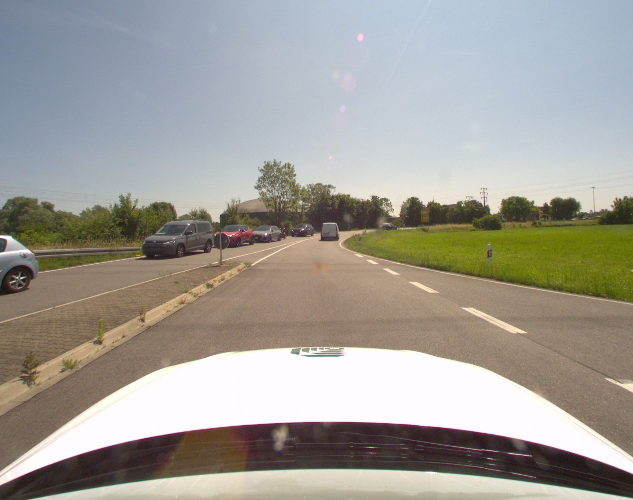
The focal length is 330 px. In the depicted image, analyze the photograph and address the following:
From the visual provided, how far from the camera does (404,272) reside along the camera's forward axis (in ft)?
36.8

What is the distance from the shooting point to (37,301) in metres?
7.03

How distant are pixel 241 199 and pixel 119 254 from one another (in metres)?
19.7

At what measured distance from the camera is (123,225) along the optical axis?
2743 centimetres

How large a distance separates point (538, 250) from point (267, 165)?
34045mm

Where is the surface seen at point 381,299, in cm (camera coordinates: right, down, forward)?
(137, 101, 705)

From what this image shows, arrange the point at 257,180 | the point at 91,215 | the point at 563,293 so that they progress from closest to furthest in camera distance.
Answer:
the point at 563,293 → the point at 91,215 → the point at 257,180

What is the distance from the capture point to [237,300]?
268 inches

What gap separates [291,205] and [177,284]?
40265mm

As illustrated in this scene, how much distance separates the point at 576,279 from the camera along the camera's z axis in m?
8.52

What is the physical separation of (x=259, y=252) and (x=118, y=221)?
16.0m

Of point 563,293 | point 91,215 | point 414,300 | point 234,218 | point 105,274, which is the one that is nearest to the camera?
point 414,300

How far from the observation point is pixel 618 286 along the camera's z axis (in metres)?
7.92

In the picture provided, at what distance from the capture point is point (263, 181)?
45955mm

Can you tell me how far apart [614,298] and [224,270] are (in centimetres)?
992

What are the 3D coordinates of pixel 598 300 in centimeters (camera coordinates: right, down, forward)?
(585, 101, 698)

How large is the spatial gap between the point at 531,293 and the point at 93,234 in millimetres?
27326

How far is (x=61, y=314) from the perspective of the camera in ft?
18.1

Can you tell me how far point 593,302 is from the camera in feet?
22.2

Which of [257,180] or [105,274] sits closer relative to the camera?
[105,274]

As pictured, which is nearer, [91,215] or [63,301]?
[63,301]

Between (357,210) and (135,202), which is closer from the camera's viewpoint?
(135,202)

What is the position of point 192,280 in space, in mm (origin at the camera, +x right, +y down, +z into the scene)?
(-3310, 774, 8772)
